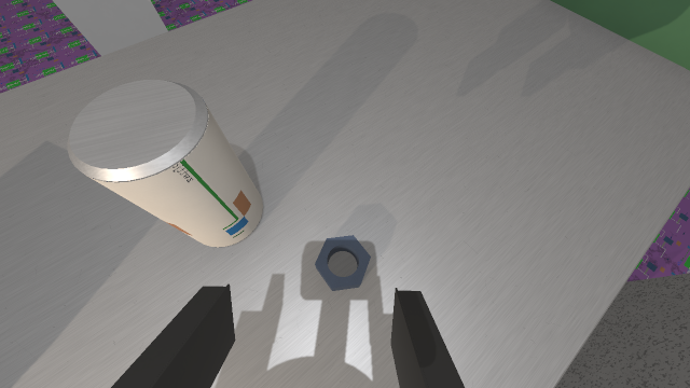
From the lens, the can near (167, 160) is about five inches away.
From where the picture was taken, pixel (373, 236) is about nine inches away.
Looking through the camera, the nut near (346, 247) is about eight inches away.
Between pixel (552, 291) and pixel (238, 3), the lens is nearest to pixel (552, 291).
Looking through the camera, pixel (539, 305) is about eight inches away.
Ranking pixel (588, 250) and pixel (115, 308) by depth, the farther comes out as pixel (588, 250).
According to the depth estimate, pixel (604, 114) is twelve inches from the camera.
